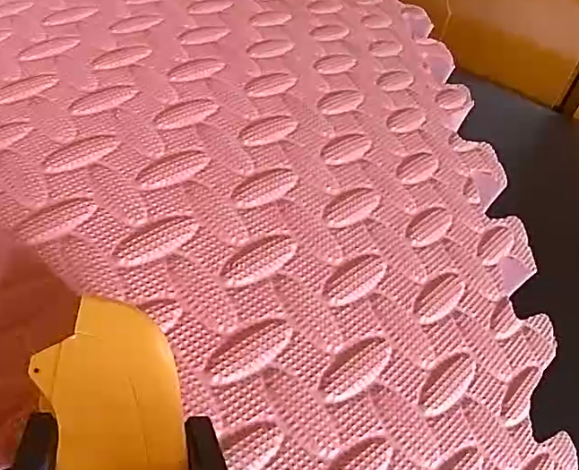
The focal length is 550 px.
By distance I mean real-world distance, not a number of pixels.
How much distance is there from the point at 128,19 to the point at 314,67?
0.294 feet

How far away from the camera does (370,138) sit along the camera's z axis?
22.8 cm

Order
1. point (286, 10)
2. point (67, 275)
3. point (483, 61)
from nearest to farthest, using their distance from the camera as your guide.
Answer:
point (67, 275) < point (286, 10) < point (483, 61)

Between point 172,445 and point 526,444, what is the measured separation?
0.120 metres

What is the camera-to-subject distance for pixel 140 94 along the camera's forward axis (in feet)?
0.671

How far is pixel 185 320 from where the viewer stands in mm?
148

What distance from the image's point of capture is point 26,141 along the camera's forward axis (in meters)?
0.173

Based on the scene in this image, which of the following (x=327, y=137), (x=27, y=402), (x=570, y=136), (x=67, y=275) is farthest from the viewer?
(x=570, y=136)

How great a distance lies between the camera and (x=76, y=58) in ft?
0.689

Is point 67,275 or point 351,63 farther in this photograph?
point 351,63

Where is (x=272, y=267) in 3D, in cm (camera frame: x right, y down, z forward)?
(-0.5, 1.0, 16.9)

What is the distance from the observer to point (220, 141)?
19.9 centimetres

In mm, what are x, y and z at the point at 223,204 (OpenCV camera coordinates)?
(-21, -10, 179)

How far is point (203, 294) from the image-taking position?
0.508ft

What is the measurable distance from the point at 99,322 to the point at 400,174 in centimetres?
14.4

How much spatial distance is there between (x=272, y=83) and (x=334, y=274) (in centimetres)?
9.8

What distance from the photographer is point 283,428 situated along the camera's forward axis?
0.137m

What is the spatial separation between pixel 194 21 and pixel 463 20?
23.2 cm

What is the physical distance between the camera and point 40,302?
5.40 inches

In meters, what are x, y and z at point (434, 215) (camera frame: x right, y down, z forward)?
(0.057, -0.008, 0.208)

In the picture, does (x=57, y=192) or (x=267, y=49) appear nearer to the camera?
(x=57, y=192)

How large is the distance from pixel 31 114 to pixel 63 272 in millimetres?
73

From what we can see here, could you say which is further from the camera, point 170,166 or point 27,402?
point 170,166
